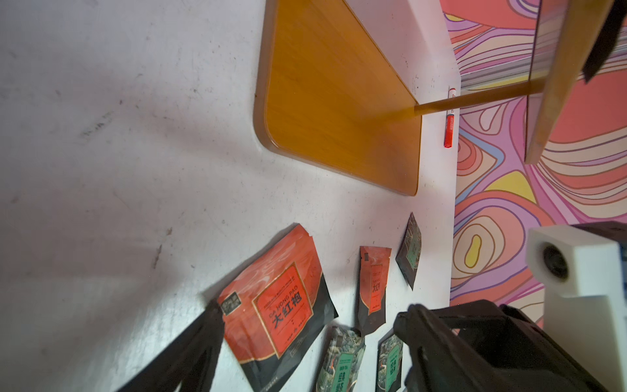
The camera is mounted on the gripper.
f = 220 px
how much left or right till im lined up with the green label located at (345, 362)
Right 0.029m.

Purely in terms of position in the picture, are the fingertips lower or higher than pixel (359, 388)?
Higher.

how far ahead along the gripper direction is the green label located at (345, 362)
0.055m.

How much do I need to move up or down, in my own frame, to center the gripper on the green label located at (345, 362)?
Down 0.141m.

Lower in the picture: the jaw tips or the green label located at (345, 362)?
The green label located at (345, 362).

